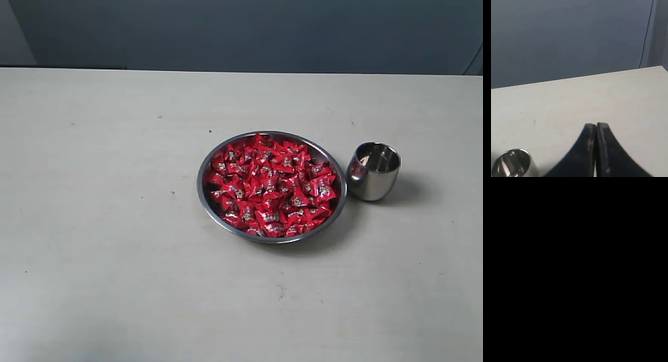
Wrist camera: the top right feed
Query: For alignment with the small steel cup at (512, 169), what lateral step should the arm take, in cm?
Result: left 15.6
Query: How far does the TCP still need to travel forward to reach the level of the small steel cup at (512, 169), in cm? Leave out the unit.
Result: 20.3
